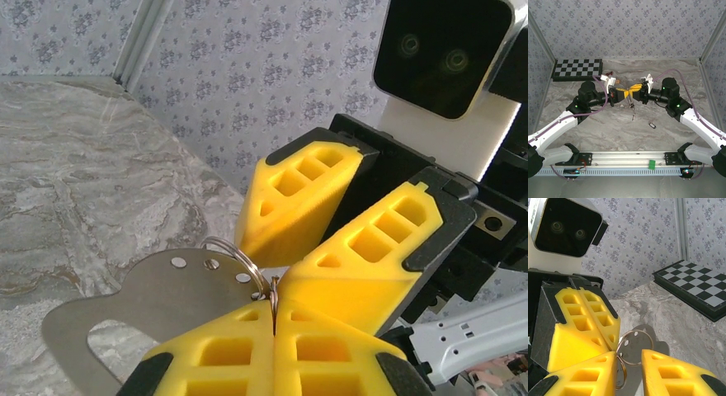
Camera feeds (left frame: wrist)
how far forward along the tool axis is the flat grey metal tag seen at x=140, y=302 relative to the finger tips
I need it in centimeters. About 0.8cm.
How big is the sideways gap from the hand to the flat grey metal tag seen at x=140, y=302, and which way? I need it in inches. Left by 1.6in.
